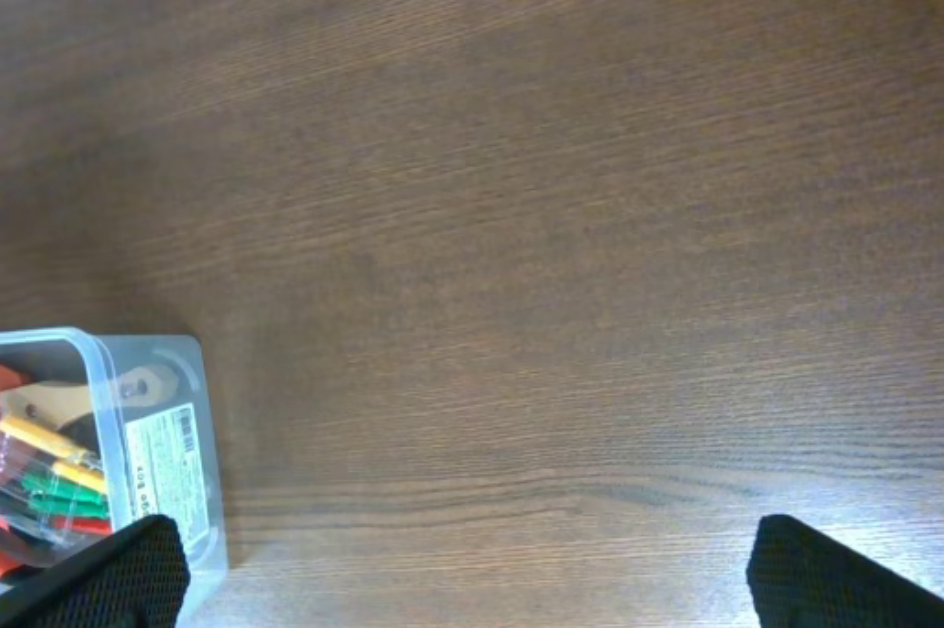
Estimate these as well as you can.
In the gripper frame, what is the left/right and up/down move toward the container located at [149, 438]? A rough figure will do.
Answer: Left by 165 millimetres / down by 112 millimetres.
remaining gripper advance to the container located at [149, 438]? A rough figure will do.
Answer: 187 millimetres.
